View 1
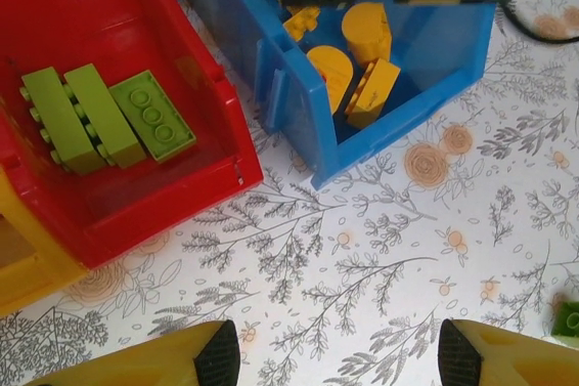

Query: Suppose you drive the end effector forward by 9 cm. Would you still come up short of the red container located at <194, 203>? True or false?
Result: true
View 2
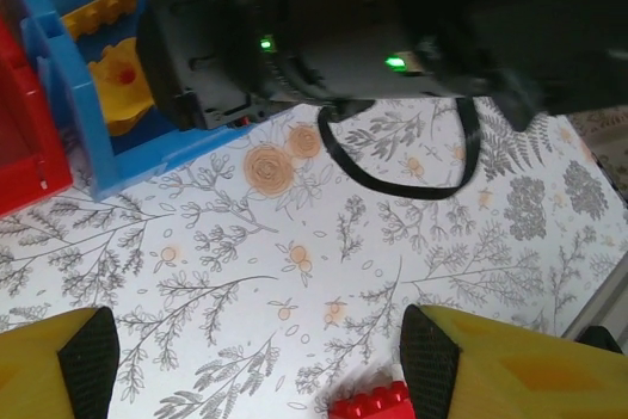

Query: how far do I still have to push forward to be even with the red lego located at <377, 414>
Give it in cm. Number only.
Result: 12.1
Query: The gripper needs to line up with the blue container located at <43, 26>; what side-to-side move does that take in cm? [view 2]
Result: left by 9.3
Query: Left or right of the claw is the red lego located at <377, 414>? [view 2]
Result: right
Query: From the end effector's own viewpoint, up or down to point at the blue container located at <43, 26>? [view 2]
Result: up
